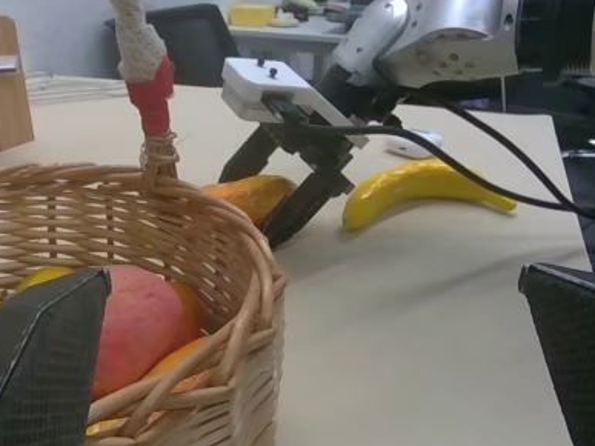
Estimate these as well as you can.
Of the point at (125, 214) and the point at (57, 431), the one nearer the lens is the point at (57, 431).
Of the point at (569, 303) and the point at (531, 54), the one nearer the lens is the point at (569, 303).
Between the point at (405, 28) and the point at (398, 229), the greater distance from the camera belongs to the point at (398, 229).
